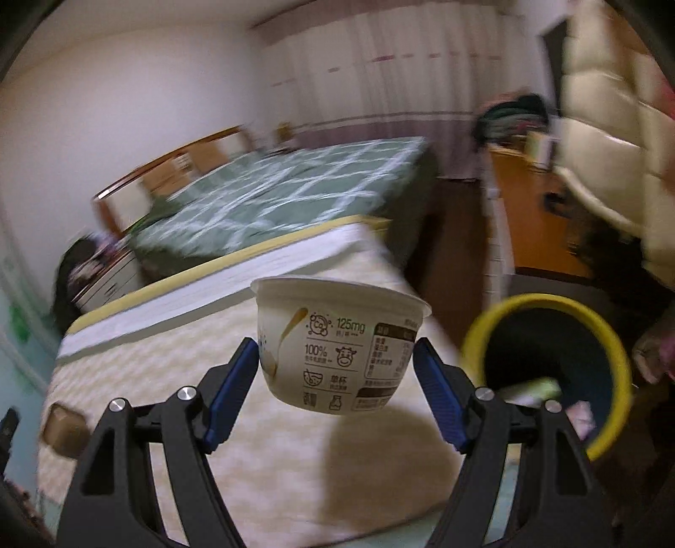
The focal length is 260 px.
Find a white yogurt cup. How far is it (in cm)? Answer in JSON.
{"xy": [338, 342], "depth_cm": 9.3}
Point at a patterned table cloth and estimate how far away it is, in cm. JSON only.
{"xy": [169, 358], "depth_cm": 25.8}
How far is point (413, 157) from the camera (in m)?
1.45
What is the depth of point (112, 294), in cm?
141.5
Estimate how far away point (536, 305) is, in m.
0.27
